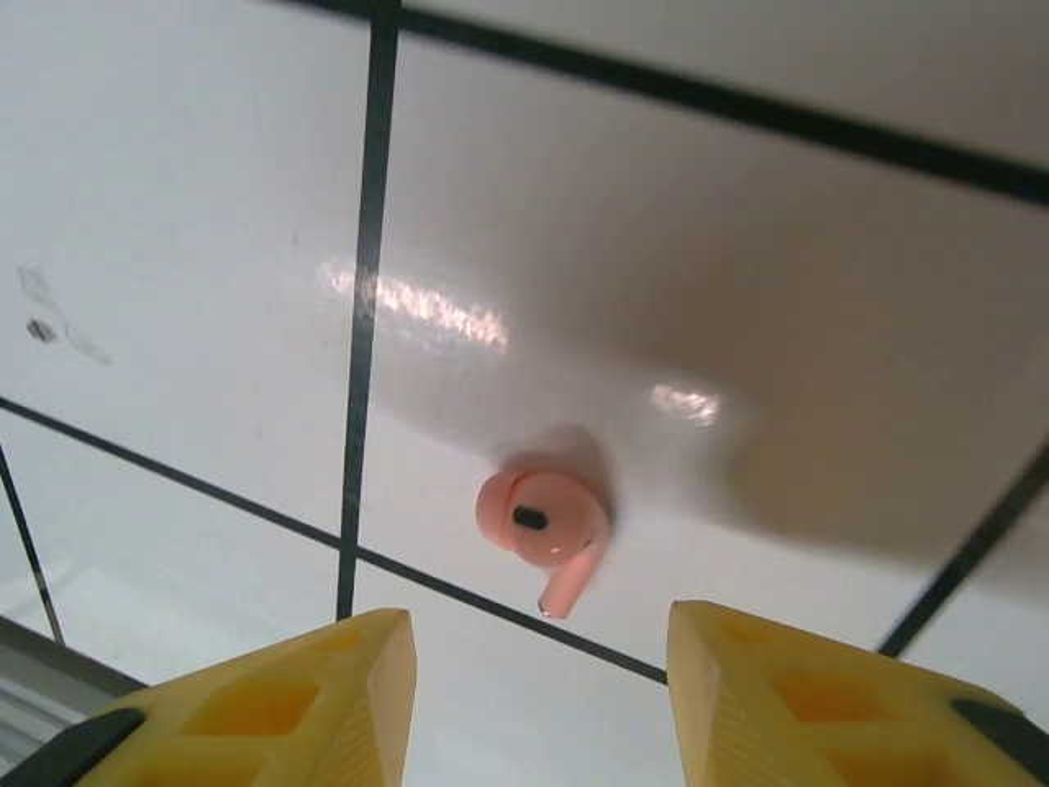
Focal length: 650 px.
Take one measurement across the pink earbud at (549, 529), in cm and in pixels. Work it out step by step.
True span: about 2.5 cm
Edge pixels: (506, 471), (588, 580)
Span in pixels = sqrt((588 - 506)^2 + (580 - 471)^2) = 136 px
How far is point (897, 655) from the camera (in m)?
0.107
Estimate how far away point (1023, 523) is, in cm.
8.9
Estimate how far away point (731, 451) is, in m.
0.098
